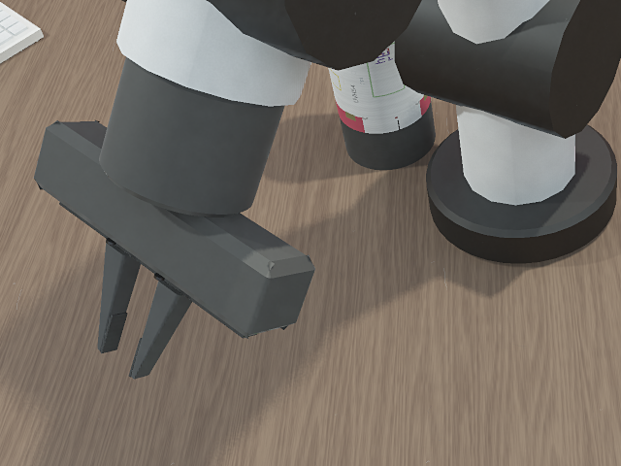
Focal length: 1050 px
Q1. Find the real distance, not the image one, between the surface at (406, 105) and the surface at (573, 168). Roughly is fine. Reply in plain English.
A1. As the crow flies, the surface at (406, 105) to the surface at (573, 168) is 14 cm.

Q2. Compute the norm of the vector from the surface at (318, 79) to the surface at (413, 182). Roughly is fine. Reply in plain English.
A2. The vector from the surface at (318, 79) to the surface at (413, 182) has a length of 17 cm.

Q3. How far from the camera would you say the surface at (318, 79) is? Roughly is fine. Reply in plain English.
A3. In camera coordinates, the surface at (318, 79) has a depth of 97 cm.

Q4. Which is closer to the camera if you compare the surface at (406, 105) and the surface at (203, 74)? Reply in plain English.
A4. Comparing how far the surface at (406, 105) and the surface at (203, 74) are from the camera, the nearer is the surface at (203, 74).

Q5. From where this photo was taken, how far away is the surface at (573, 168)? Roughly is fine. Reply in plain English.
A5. The camera is separated from the surface at (573, 168) by 77 cm.

